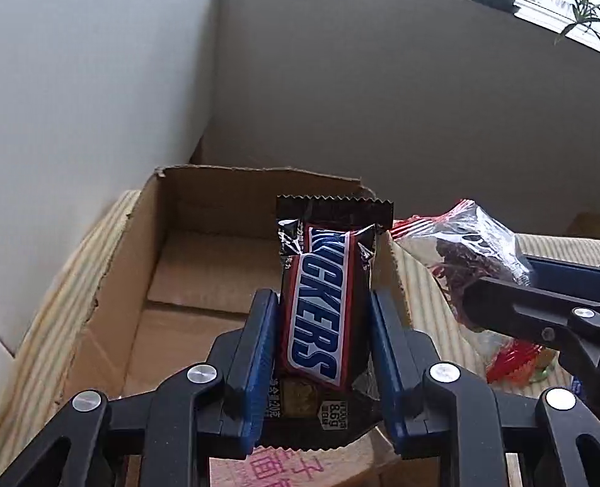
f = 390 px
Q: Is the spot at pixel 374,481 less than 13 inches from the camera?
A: Yes
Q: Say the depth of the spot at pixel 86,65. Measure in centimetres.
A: 23.9
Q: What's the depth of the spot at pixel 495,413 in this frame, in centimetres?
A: 6.3
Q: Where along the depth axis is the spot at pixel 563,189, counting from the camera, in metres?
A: 0.803
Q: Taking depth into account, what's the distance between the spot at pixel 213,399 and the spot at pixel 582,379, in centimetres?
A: 8.7
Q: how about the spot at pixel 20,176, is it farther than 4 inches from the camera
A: Yes
